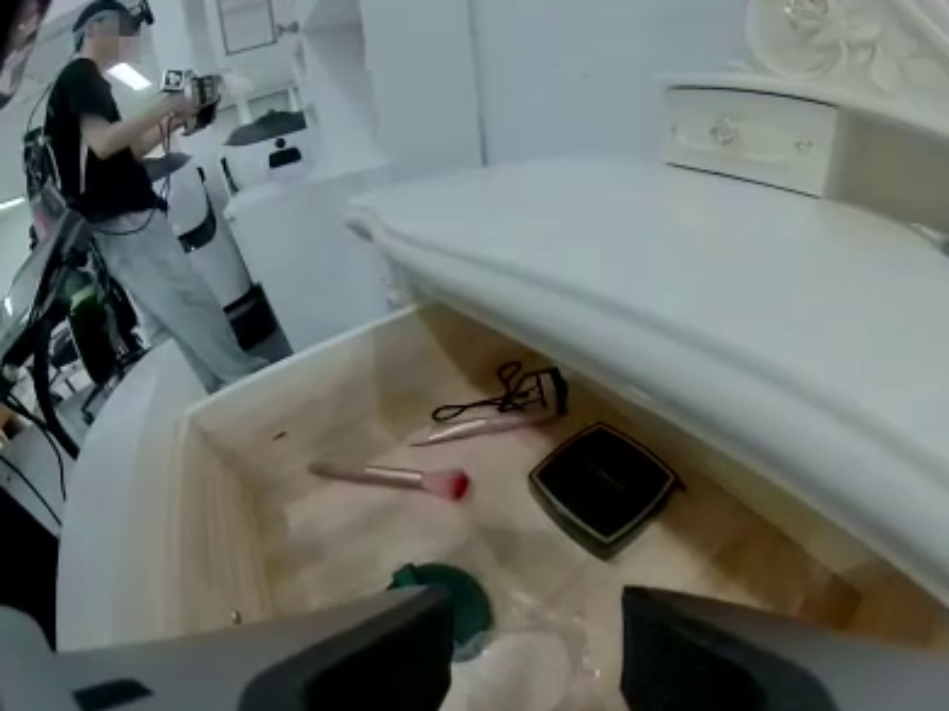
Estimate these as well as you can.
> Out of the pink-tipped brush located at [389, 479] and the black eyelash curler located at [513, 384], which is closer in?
The pink-tipped brush.
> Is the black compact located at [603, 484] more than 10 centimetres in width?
No.
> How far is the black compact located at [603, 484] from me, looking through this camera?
Around 19.6 centimetres.
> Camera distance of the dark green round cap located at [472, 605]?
Around 16.4 centimetres.
